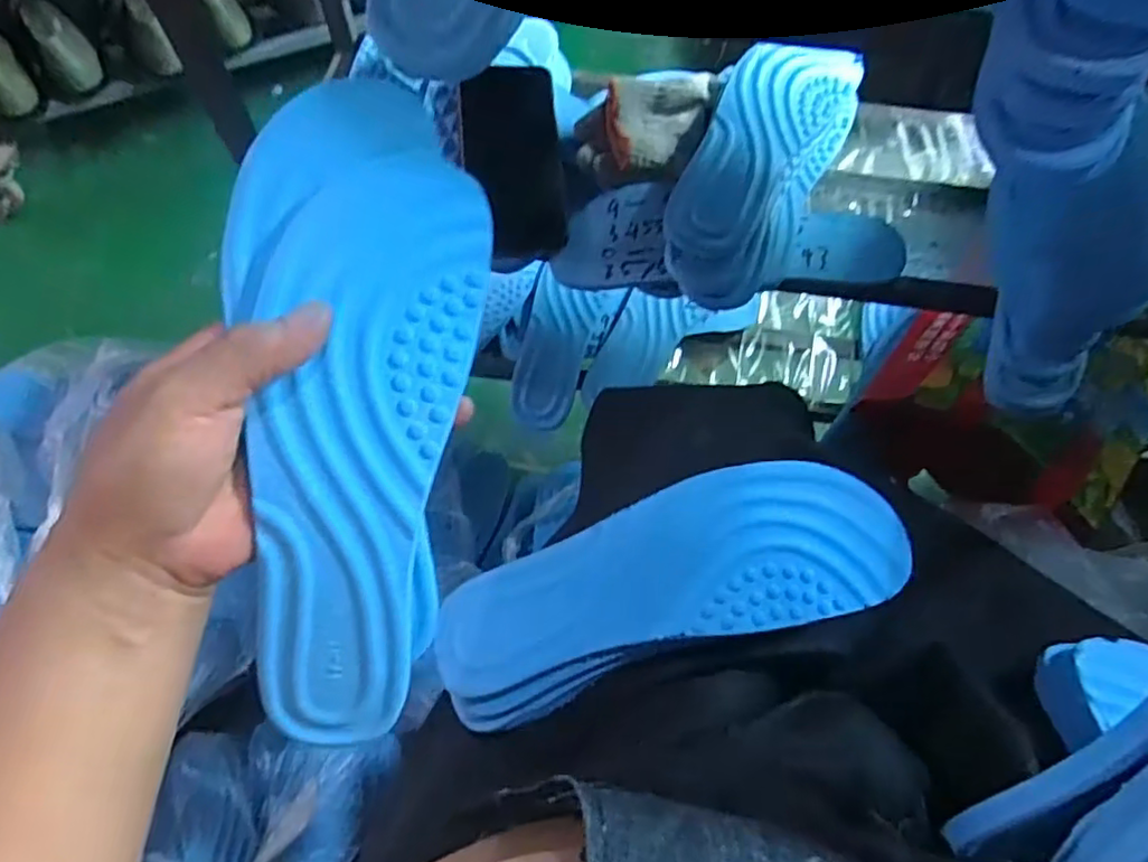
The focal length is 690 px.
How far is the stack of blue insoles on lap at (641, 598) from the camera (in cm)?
36.9
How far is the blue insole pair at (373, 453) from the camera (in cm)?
28.5
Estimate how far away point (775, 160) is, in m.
0.489
